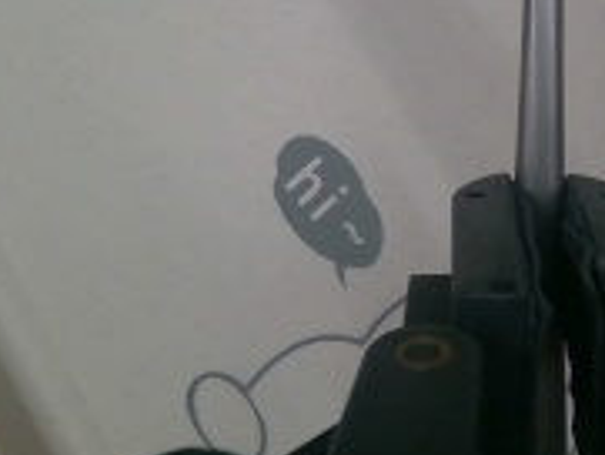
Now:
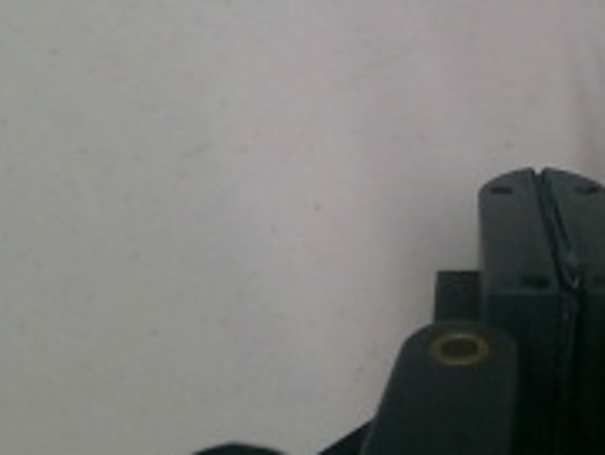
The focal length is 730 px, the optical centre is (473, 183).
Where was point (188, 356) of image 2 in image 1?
[203, 69]
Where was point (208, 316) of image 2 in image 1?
[208, 41]
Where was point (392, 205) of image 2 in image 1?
out of view
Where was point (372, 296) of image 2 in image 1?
out of view
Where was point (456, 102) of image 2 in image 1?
out of view
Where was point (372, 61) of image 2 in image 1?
out of view
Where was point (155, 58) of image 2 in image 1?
out of view
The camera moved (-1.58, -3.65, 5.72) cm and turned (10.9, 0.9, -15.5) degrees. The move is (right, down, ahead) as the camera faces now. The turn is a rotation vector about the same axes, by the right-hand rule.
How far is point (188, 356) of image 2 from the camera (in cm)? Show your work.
Match in image 1: (203, 69)
Lens distortion: small
Without the rotation = (203, 69) rotated by (-10.9, -0.9, 15.5) degrees = (217, 139)
Parallax in y = 139 - 356 = -217 px
Pixels from centre = 139 - 183 = -44 px
Depth = (focal length · move down - pixels from centre · move ahead) / parallax = (730 · (-3.65) - (-44) · 5.72) / (-217) = (-2664.5 - (-251.68)) / (-217) = -2412.82 / (-217) = 11.1 cm
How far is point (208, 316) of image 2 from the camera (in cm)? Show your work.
Match in image 1: (208, 41)
Lens distortion: small
Without the rotation = (208, 41) rotated by (-10.9, -0.9, 15.5) degrees = (231, 114)
Parallax in y = 114 - 316 = -202 px
Pixels from centre = 114 - 183 = -69 px
Depth = (focal length · move down - pixels from centre · move ahead) / parallax = (730 · (-3.65) - (-69) · 5.72) / (-202) = (-2664.5 - (-394.68)) / (-202) = -2269.82 / (-202) = 11.2 cm
